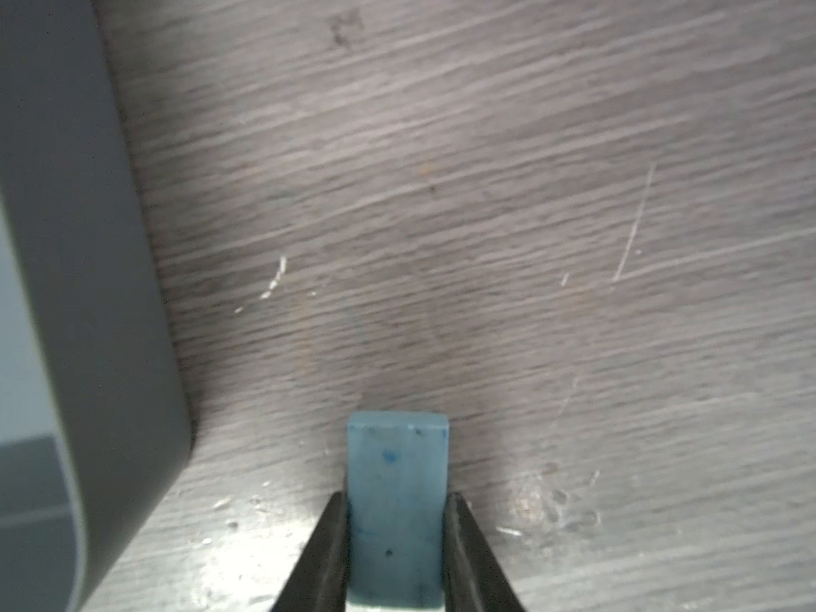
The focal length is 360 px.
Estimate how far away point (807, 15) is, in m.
0.08
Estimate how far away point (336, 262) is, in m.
0.09
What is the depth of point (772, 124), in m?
0.09
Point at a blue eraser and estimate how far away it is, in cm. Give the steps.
Position in the image: (397, 469)
Opposite edges: (349, 508), (443, 510)
Size in the image = sqrt((443 - 349)^2 + (510 - 508)^2) = 94 px
Real size ≈ 2.2 cm
Depth = focal length * real size / size in the image = 360 * 2.2 / 94 = 8.4 cm
